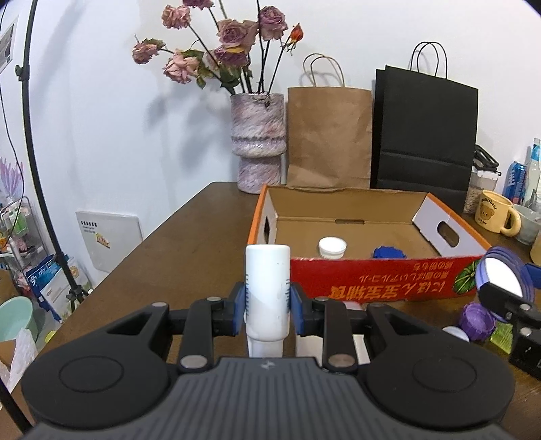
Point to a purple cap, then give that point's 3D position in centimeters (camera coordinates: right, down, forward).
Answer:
(476, 316), at (24.6, 10.8, 20.8)

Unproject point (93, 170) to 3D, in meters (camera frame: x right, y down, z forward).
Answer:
(-0.708, -0.225, 0.824)

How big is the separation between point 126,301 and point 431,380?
1.088ft

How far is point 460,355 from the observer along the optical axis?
0.05 meters

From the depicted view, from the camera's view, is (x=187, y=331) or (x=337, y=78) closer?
(x=187, y=331)

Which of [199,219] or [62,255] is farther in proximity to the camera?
[62,255]

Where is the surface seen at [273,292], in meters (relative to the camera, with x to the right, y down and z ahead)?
(0.002, 0.038, 0.138)

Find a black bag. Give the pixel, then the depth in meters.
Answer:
[424,135], 0.467 meters

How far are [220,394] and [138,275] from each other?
1.102 feet

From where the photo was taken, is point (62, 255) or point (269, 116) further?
point (62, 255)

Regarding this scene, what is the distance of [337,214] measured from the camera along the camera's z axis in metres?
0.47

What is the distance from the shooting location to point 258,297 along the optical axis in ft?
0.45

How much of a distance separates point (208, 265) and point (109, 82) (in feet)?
2.60

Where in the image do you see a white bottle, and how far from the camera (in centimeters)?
(267, 291), 13.8 centimeters

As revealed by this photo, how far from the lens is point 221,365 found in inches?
2.24

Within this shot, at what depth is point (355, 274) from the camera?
25.2cm

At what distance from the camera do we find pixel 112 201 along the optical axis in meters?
0.87

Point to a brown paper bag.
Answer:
(328, 135)

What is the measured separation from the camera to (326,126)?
55.7cm

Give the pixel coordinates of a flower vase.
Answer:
[258, 142]

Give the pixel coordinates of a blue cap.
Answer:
(389, 252)

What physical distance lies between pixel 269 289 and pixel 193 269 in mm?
237

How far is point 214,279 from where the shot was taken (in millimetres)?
329
